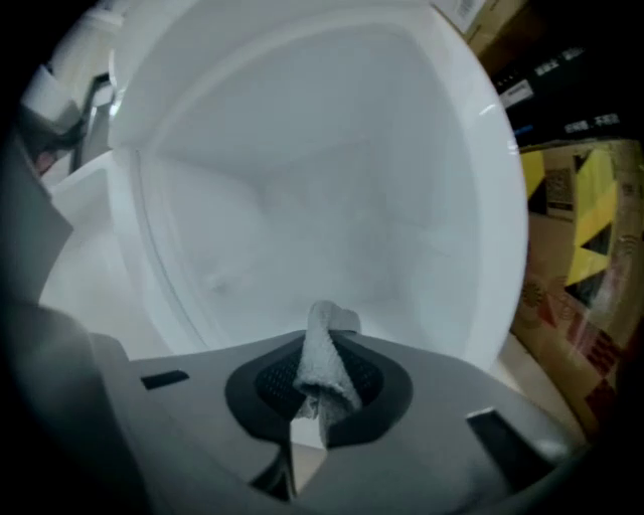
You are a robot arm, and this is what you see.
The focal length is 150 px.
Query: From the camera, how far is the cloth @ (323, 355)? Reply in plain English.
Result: Depth: 3.0 in.
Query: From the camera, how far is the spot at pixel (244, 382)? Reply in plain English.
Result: Depth: 1.8 in.
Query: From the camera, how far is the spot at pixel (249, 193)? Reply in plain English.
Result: Depth: 8.9 in.
